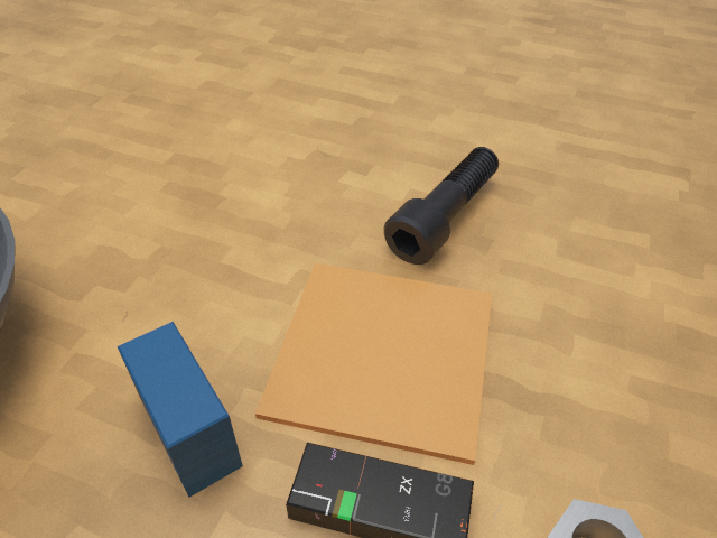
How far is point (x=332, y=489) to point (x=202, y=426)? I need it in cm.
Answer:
5.4cm
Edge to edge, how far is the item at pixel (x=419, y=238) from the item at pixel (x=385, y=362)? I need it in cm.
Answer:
1.1cm
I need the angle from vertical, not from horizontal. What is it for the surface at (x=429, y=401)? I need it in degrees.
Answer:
90°
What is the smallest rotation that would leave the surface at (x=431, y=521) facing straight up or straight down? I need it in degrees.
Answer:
0°
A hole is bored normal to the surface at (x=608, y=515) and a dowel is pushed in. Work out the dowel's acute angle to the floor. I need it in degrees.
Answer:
89°
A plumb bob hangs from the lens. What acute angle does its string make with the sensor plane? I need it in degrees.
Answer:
46°
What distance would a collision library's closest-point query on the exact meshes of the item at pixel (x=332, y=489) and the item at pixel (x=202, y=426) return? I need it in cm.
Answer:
2.5cm
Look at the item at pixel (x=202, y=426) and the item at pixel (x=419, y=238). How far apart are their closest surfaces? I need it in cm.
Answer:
12.2cm
